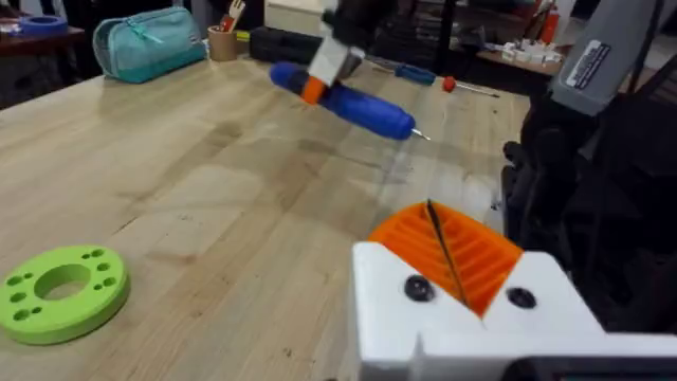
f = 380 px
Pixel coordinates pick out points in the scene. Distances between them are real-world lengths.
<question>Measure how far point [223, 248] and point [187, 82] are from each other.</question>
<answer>About 17.7 inches.</answer>
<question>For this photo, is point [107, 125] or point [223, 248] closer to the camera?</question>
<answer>Point [223, 248].</answer>
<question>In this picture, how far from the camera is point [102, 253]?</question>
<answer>About 13.3 inches.</answer>
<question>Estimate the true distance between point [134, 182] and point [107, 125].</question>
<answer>About 6.2 inches.</answer>
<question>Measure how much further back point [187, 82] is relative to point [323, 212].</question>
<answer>About 10.4 inches.</answer>
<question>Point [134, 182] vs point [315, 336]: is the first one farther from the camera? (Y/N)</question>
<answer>Y.</answer>
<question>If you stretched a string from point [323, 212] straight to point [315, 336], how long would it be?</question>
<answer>About 6.4 inches.</answer>
